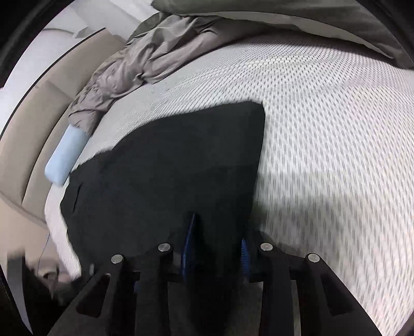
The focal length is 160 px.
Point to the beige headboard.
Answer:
[28, 124]

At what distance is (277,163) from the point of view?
0.124m

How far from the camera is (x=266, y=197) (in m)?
0.116

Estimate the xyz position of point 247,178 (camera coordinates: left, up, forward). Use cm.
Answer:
(-2.9, -0.2, 12.7)

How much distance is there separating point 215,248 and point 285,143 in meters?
0.105

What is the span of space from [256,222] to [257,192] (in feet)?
0.080

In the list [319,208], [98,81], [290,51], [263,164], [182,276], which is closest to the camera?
[182,276]

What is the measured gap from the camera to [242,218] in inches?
4.45

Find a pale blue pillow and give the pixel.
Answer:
(65,155)

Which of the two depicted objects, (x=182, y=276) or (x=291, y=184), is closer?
(x=182, y=276)

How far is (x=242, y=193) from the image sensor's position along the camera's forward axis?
123 mm

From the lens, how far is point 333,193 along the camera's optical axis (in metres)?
0.090

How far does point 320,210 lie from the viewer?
9.0 cm

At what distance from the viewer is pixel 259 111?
0.156 m

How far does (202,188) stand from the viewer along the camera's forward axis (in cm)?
13.8

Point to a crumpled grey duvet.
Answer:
(145, 59)

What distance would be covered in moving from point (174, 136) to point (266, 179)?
0.121 meters

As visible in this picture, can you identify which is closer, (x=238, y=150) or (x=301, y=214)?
(x=301, y=214)

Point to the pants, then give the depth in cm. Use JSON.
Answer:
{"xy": [168, 168], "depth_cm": 16.6}

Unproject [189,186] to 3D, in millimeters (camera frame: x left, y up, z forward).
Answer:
(21, -10, 145)
